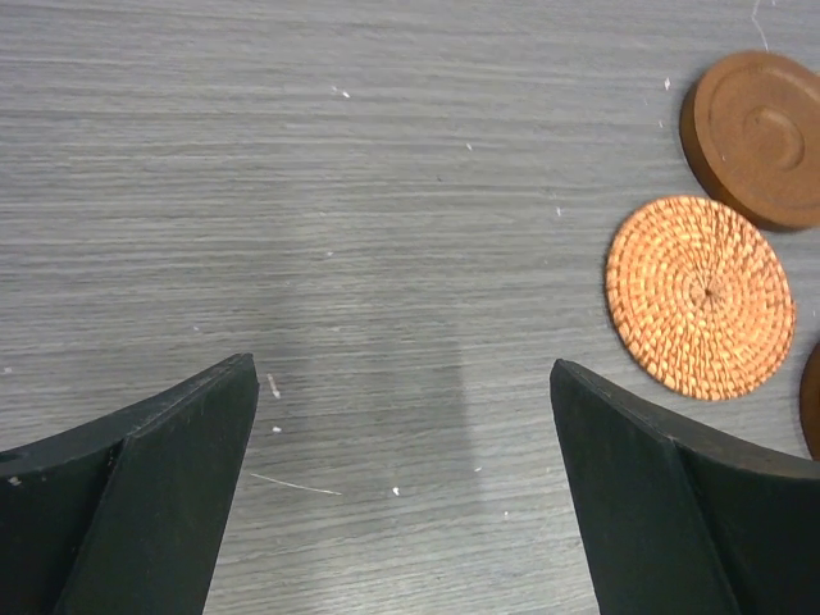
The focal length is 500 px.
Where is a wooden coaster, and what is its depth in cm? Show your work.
Location: (701, 306)
Endpoints: (624, 223), (773, 371)
Apparent span = √((773 − 624)² + (371 − 223)²) = 210 px
Real span ≈ 10.6 cm
Depth = focal length × real span / apparent span = 500 × 10.6 / 210 = 25.2 cm
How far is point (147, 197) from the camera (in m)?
0.217
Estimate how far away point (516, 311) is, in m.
0.237
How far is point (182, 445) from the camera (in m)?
0.100
